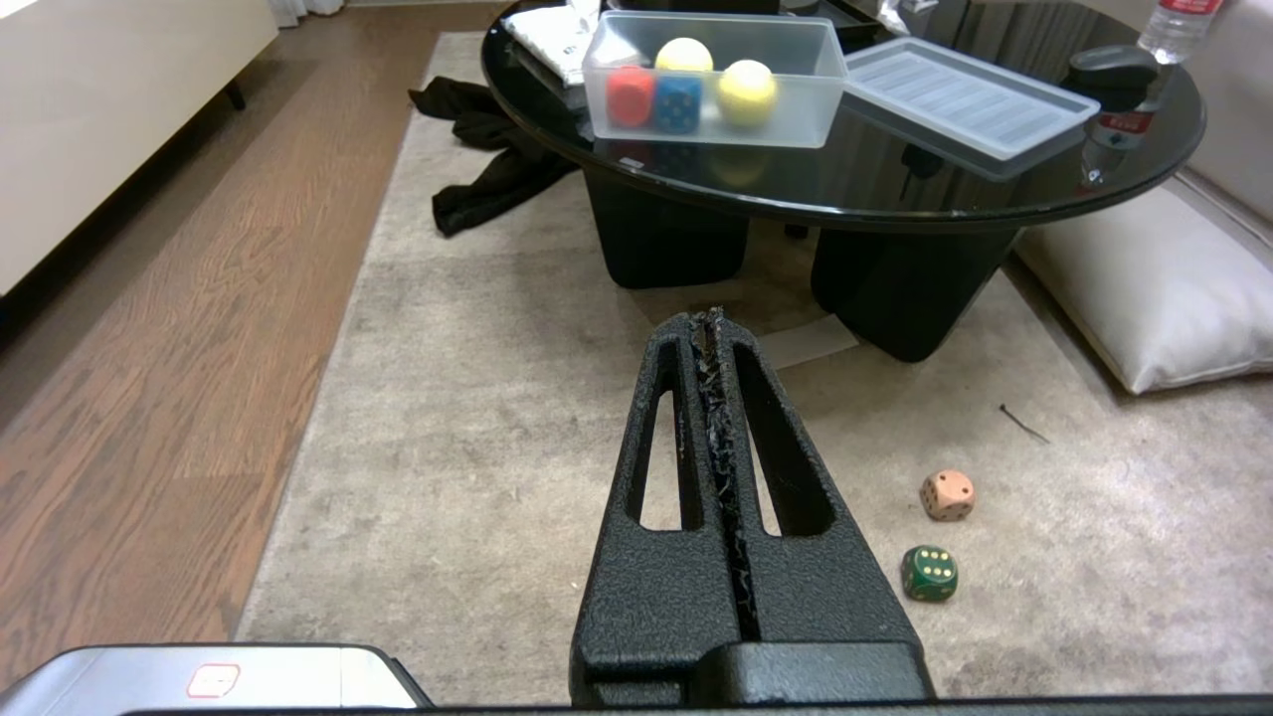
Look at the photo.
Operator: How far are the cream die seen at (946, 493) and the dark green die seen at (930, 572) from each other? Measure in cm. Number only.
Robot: 12.1
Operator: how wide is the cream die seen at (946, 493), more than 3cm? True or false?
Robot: true
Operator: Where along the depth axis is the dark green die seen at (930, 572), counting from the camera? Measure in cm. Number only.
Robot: 71.6
